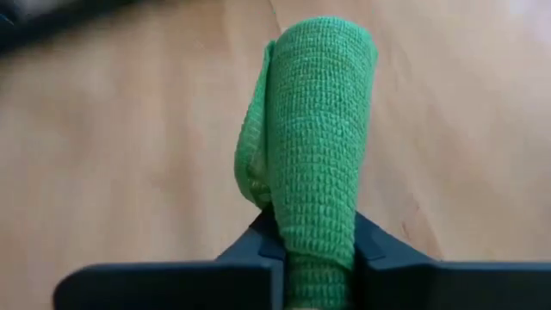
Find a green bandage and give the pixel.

column 314, row 147

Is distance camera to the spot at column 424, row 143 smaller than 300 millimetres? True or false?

True.

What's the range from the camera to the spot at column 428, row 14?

About 206 millimetres.

